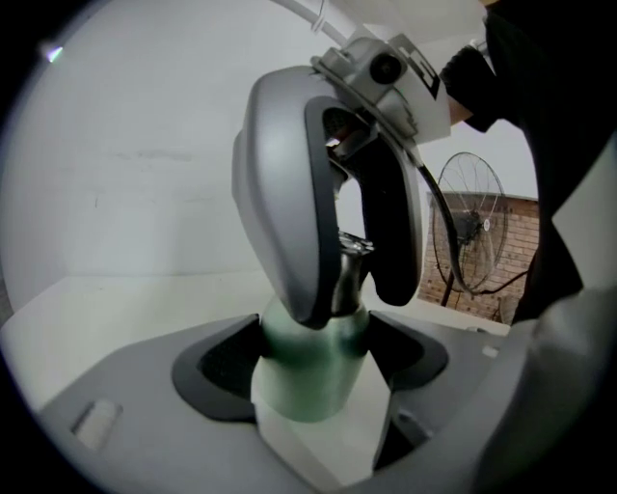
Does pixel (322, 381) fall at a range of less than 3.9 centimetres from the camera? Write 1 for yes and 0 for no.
0
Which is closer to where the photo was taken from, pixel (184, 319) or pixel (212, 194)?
pixel (184, 319)
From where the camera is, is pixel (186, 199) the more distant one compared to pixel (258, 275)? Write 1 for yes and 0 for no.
0
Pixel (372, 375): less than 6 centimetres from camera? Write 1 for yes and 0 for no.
0
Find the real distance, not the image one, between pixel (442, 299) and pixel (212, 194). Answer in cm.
about 169.3 centimetres
